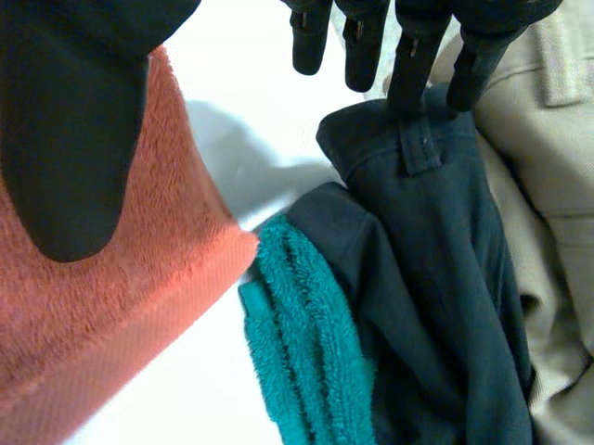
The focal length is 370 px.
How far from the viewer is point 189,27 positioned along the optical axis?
0.735 feet

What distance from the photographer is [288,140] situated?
286mm

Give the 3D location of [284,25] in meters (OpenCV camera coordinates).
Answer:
(-0.009, -0.184, 0.344)

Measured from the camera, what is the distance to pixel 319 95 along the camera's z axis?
368mm

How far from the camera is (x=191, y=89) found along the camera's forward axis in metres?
0.208

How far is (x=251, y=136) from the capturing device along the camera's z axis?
0.245 meters

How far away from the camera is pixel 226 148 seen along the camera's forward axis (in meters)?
0.220

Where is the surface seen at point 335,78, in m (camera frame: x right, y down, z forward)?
(0.048, -0.164, 0.422)

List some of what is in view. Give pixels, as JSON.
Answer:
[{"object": "navy garment", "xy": [435, 277]}]

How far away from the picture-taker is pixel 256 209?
0.229 m

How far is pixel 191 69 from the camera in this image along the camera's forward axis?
213mm
